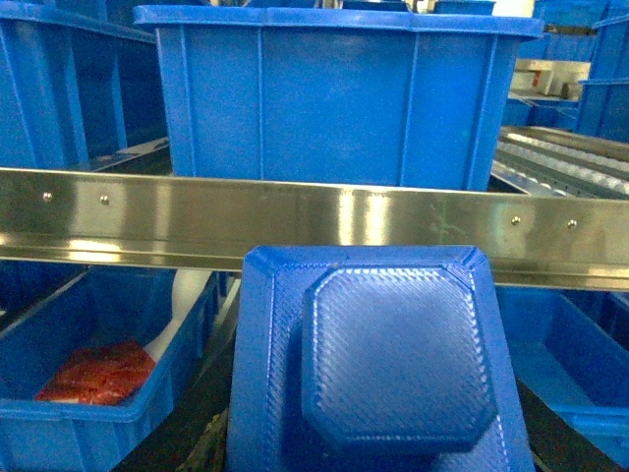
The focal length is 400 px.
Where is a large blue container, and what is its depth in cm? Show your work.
Location: (371, 366)
Edges: (235, 359), (508, 359)
Apparent size = 508 - 235 = 273 px
Actual size ≈ 4.5 cm
Distance from the camera = focal length * actual size / apparent size = 400 * 4.5 / 273 = 6.6 cm
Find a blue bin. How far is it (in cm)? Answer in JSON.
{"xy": [566, 359], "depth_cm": 98.9}
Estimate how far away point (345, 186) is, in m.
0.37
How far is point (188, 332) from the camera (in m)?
0.84
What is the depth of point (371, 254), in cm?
6.7
